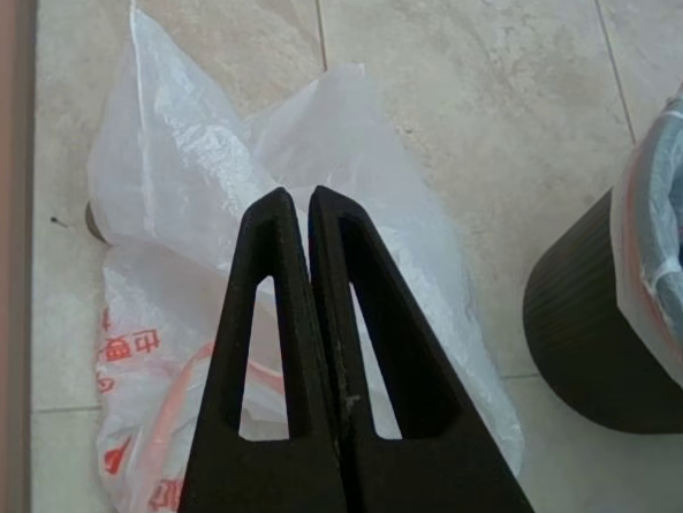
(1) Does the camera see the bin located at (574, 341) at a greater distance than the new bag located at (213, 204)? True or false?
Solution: True.
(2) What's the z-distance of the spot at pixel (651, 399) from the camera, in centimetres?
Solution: Roughly 58.0 centimetres.
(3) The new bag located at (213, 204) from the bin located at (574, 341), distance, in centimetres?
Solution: Roughly 30.8 centimetres.
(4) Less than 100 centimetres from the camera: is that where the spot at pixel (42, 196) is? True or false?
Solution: True.
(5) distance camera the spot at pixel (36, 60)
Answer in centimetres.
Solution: Roughly 73.8 centimetres.
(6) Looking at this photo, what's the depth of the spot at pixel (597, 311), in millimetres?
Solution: Roughly 574 millimetres.
